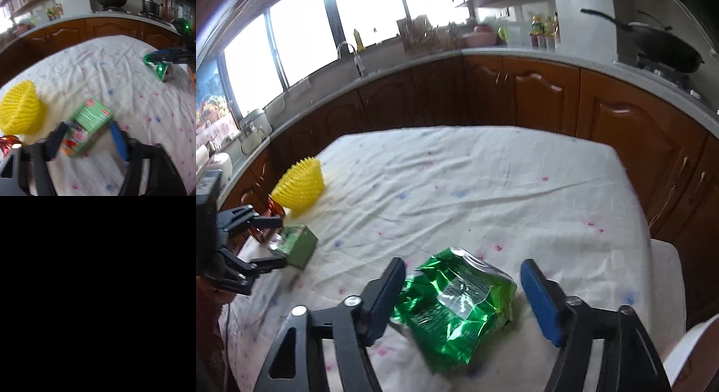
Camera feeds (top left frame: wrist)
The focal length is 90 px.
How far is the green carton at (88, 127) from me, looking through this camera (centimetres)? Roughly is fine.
Roughly 12 centimetres from the viewpoint.
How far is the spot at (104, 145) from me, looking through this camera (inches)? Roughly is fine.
5 inches or so.
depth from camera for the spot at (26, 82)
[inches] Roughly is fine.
6 inches, roughly.
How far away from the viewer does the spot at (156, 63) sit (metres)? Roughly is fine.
Around 0.19 metres.
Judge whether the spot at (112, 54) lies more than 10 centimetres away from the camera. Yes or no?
yes
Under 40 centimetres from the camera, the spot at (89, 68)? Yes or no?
yes
